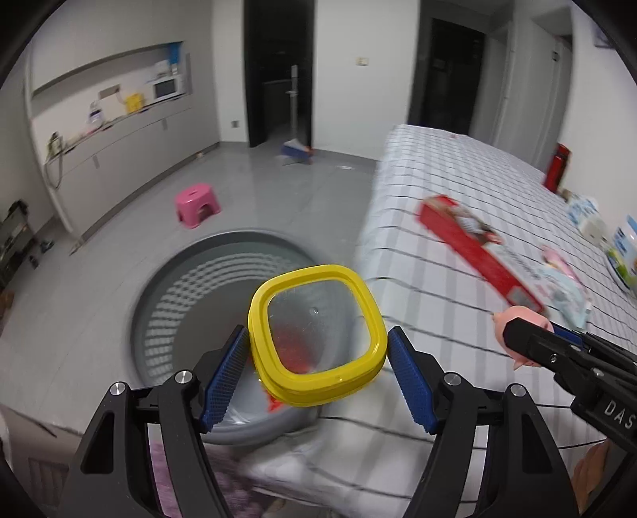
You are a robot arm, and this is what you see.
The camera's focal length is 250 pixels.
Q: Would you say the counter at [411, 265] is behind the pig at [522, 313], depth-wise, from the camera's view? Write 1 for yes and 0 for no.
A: 1
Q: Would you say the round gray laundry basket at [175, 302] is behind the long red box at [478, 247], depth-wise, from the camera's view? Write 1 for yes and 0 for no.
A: 1
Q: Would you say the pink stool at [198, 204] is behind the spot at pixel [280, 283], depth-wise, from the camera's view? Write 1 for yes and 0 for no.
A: 1
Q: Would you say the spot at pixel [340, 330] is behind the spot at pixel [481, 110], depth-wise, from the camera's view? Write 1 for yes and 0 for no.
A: 0
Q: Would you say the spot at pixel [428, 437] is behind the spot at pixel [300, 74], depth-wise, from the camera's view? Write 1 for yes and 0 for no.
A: 0
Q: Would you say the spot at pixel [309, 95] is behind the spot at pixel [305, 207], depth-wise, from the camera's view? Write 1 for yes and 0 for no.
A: 1
